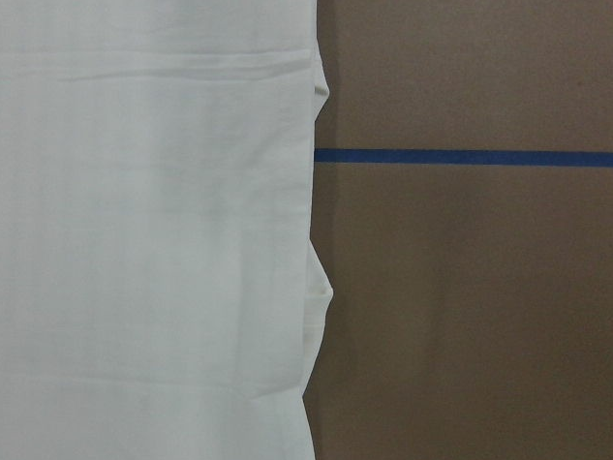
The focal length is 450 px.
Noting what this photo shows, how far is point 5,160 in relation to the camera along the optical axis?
0.353 metres

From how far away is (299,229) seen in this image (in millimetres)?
321

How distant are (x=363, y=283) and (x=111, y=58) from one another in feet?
0.847

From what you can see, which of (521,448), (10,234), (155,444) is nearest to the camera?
(521,448)

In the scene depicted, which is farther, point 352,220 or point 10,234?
point 10,234

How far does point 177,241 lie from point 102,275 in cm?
6.4

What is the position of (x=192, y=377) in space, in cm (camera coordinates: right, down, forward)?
(-8.2, 10.6, 32.3)

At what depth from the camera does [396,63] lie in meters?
0.321

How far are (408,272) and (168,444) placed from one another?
0.212 m

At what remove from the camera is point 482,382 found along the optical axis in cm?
30.1

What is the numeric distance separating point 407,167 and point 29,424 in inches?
13.43

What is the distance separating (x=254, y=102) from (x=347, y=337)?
0.183 metres

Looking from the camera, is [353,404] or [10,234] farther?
[10,234]

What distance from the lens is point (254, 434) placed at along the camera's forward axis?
12.38 inches

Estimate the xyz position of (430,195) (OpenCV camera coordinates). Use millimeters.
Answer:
(87, -24, 313)

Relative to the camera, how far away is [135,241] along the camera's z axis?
1.100 ft

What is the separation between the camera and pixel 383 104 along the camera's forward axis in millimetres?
321

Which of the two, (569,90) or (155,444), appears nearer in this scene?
(569,90)

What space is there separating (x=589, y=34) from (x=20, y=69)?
0.425 metres

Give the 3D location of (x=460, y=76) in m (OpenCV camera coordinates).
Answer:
(0.108, -0.108, 0.314)

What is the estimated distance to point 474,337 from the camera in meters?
0.304

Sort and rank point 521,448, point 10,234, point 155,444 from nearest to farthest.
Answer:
point 521,448
point 155,444
point 10,234

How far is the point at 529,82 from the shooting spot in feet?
1.010
